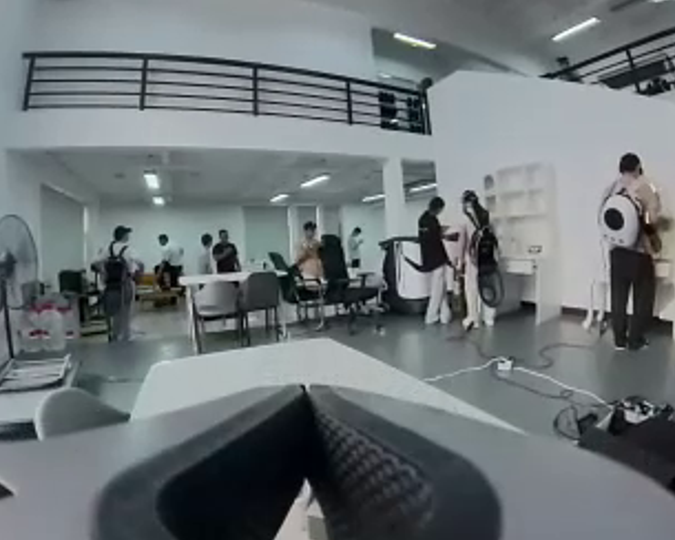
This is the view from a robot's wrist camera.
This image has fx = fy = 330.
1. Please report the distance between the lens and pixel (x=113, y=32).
Approximately 124.4 in.
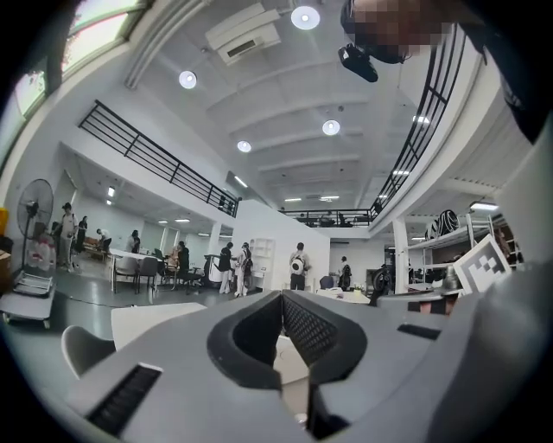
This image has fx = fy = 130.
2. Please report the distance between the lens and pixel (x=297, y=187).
Approximately 307.2 in.
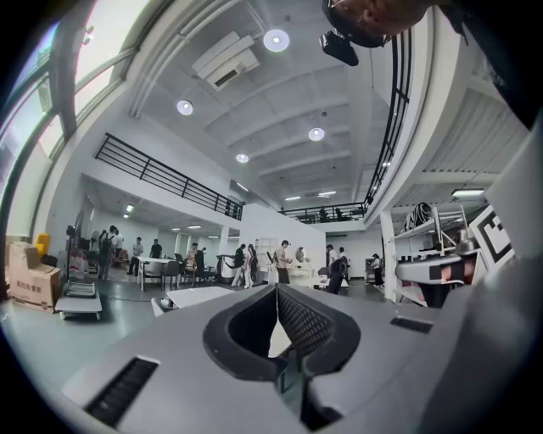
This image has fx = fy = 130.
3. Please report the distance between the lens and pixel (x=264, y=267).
Approximately 178.7 in.
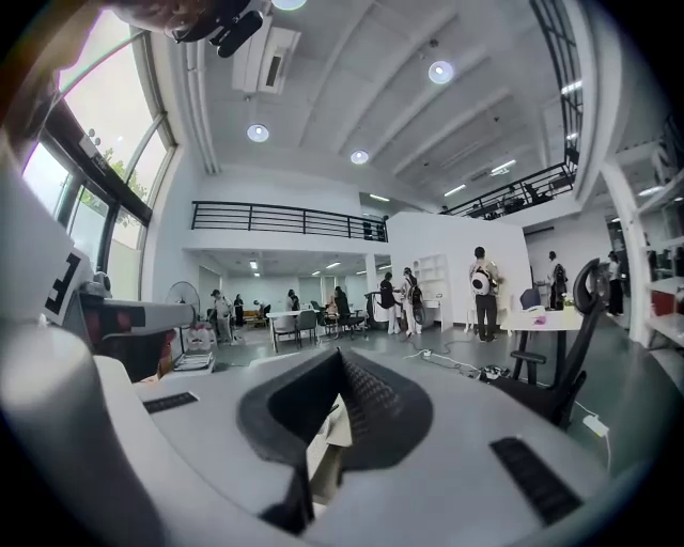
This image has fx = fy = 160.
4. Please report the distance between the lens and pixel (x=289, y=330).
Approximately 123.4 in.
